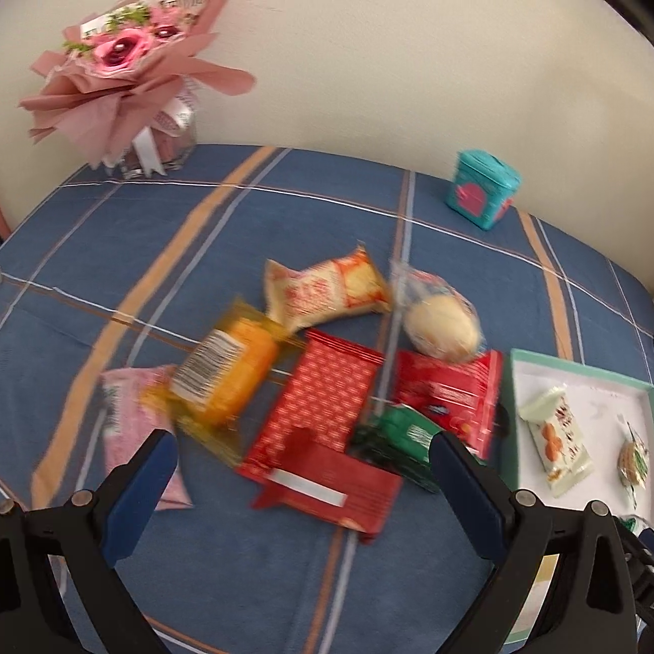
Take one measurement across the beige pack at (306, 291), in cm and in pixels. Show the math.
Real size ≈ 9.7 cm
Edges: (265, 299), (383, 279)
Size in pixels = √((383 - 265)² + (299 - 279)²) = 120 px
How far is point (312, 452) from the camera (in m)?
0.17
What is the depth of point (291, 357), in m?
0.23
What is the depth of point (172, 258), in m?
0.29
